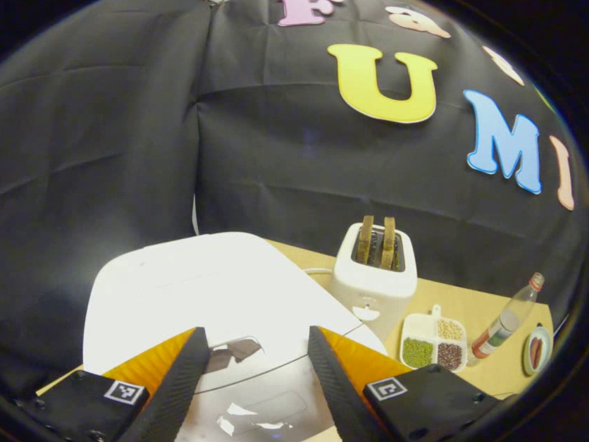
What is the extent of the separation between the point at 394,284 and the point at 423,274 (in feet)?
1.505

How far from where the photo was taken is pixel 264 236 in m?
0.815

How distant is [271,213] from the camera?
2.552ft

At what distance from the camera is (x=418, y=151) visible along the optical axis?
0.544 metres

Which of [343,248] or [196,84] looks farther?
[196,84]

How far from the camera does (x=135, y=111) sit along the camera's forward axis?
55.4 cm

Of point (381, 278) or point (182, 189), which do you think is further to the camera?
point (182, 189)

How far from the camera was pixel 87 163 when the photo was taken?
18.42 inches

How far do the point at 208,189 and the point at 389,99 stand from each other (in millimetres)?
762

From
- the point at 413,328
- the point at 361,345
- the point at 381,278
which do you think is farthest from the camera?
the point at 413,328

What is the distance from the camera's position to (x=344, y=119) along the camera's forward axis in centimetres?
59.3

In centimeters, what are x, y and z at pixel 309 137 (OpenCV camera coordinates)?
(5.5, -28.9, 64.8)

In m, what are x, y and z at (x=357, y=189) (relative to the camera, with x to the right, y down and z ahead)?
(0.191, -0.106, 0.652)

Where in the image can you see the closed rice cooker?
(217, 310)

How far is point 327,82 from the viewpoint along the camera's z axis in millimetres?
567

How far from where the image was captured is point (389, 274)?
0.311m

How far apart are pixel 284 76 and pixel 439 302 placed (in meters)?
0.876

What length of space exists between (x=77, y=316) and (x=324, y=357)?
98.3cm
